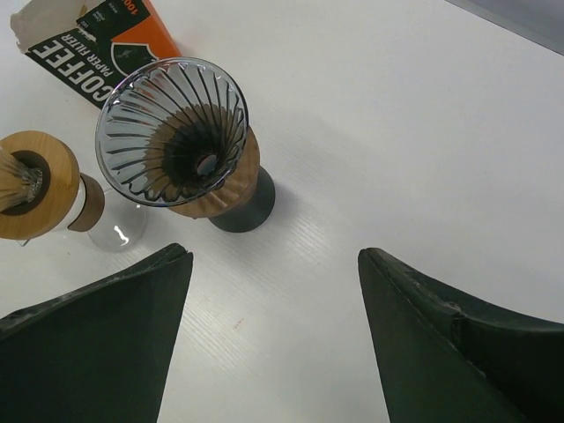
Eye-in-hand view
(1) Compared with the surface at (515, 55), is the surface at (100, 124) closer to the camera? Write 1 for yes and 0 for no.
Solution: 1
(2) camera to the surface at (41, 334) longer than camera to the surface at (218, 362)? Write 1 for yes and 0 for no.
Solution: 0
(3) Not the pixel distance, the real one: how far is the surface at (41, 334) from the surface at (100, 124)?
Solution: 216mm
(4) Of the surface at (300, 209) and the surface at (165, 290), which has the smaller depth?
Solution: The surface at (165, 290) is the nearer one.
